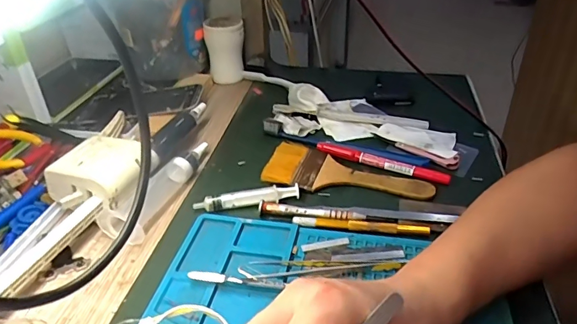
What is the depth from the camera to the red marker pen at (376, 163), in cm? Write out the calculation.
Edges: (316, 145), (450, 180)
Actual size across the view ≈ 14.1 cm
Apparent size = √((450 − 316)² + (180 − 145)²) = 138 px
Focal length ≈ 440 px
Distance = focal length × actual size / apparent size = 440 × 14.1 / 138 = 45.0 cm
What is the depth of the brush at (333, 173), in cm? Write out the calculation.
Edges: (269, 160), (434, 195)
Actual size across the view ≈ 16.4 cm
Apparent size = √((434 − 269)² + (195 − 160)²) = 169 px
Distance = focal length × actual size / apparent size = 440 × 16.4 / 169 = 42.7 cm
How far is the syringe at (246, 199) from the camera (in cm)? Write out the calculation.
Edges: (192, 207), (299, 189)
Actual size across the view ≈ 9.9 cm
Apparent size = √((299 − 192)² + (207 − 189)²) = 109 px
Distance = focal length × actual size / apparent size = 440 × 9.9 / 109 = 40.0 cm
